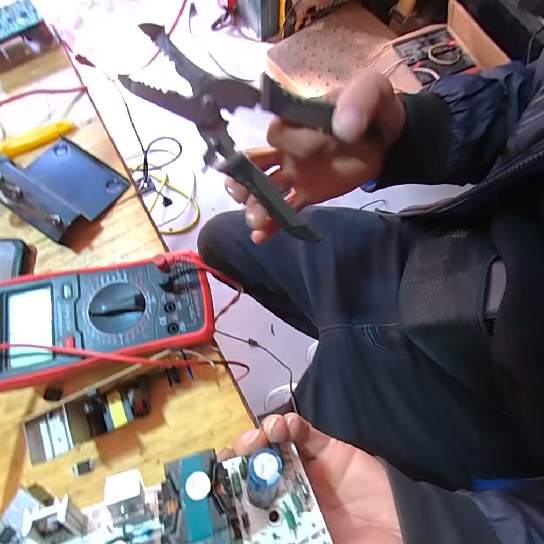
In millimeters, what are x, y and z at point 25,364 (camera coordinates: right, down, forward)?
(-196, 73, 247)

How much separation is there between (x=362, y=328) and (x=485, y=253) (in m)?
0.166

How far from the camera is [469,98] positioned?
282 millimetres

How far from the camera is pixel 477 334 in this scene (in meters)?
0.281

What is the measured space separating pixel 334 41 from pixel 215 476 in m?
1.239

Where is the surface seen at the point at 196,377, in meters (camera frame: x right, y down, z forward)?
(-0.070, 0.098, 0.287)

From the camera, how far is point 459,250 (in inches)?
13.04

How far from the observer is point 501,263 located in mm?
282

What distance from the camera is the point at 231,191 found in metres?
0.225

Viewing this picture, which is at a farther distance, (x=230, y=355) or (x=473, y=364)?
(x=230, y=355)

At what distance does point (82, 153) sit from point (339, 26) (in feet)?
3.451

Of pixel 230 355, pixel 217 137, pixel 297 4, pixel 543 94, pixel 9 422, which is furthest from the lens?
pixel 297 4

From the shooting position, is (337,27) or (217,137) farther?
(337,27)

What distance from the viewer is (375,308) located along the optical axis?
41.2 cm

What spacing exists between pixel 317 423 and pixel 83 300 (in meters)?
0.283

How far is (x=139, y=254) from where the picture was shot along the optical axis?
12.93 inches

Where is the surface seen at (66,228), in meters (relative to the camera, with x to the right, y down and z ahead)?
(-0.205, -0.043, 0.310)

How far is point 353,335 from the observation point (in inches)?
15.94

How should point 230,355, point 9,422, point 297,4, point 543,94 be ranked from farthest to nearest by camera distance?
point 297,4 > point 230,355 > point 9,422 > point 543,94

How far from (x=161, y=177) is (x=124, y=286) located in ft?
2.523

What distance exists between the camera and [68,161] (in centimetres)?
35.7

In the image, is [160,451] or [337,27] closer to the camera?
[160,451]

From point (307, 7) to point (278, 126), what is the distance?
115.6 centimetres
